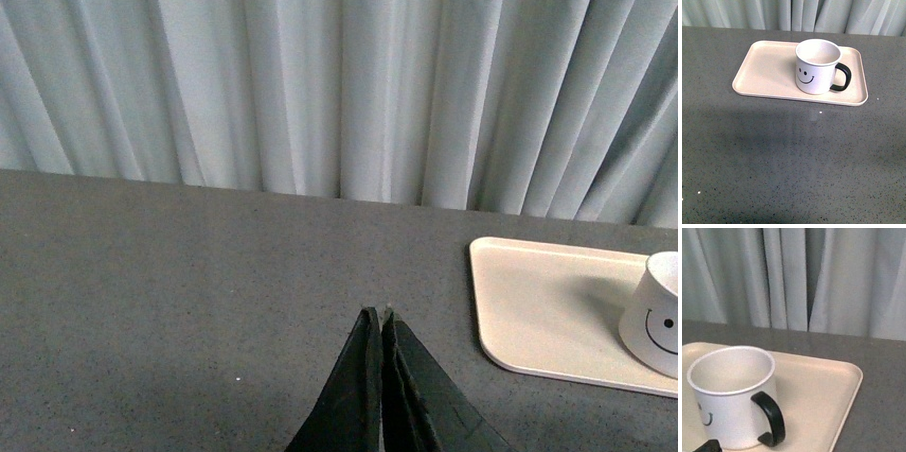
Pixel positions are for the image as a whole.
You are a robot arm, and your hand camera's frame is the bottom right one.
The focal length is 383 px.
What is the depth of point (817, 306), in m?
0.669
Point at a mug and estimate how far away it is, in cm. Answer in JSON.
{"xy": [731, 393], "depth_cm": 39.4}
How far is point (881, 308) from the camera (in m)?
0.636
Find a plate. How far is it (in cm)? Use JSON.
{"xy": [820, 411], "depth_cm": 50.3}
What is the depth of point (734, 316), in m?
0.747
